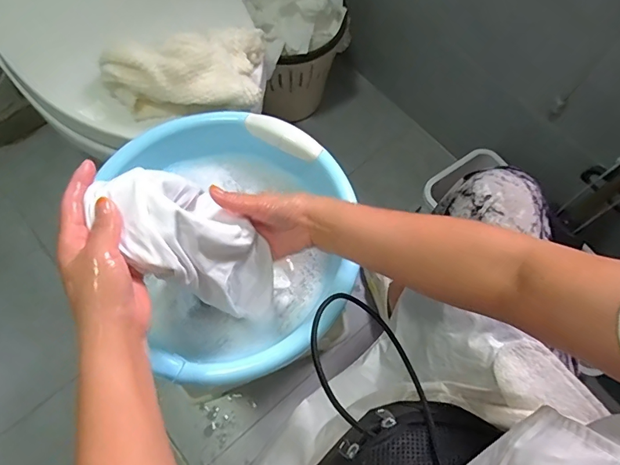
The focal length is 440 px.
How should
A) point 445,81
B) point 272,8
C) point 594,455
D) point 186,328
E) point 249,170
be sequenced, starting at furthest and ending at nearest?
point 445,81 > point 272,8 > point 249,170 > point 186,328 > point 594,455

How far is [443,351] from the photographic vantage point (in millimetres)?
513

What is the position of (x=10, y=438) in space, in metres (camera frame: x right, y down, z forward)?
(-0.609, 0.419, 0.894)

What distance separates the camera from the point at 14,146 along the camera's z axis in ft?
3.54

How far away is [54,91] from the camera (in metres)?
0.65

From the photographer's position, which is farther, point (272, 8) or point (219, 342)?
point (272, 8)

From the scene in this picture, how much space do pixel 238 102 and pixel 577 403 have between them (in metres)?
0.54

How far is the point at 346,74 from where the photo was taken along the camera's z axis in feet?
3.90

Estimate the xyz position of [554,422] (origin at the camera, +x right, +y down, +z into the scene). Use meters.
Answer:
(0.160, 0.124, 0.288)

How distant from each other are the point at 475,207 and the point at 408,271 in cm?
14.8

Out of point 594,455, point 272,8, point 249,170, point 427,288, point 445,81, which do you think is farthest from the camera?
point 445,81

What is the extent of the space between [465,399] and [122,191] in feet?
1.32

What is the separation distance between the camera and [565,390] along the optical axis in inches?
17.79

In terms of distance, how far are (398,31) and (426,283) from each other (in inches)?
31.40

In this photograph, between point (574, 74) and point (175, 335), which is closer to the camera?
point (175, 335)

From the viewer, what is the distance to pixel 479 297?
15.00 inches

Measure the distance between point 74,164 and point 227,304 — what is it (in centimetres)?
76.5

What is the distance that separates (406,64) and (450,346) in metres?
0.78

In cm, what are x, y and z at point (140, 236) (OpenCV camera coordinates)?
(-14.1, 0.4, 36.6)

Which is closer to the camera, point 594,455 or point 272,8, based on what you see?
point 594,455

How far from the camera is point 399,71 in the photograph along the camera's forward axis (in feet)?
3.56

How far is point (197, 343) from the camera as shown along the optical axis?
0.55 metres

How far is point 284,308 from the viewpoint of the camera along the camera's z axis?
56.7cm
